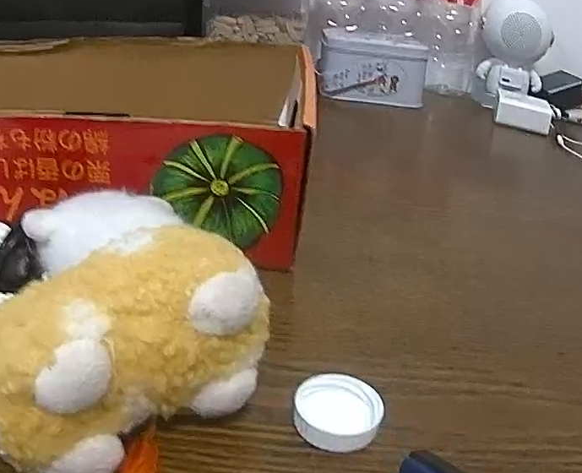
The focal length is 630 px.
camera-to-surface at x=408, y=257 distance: 13.0 in
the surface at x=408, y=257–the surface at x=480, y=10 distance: 17.8 in
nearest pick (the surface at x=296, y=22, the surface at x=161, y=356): the surface at x=161, y=356
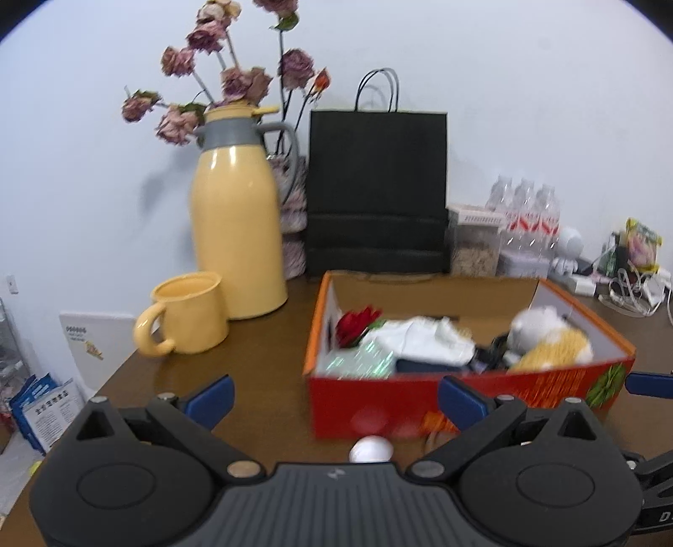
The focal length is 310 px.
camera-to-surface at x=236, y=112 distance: 14.3 in
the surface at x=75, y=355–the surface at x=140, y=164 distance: 31.2 in
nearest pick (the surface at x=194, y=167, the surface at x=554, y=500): the surface at x=554, y=500
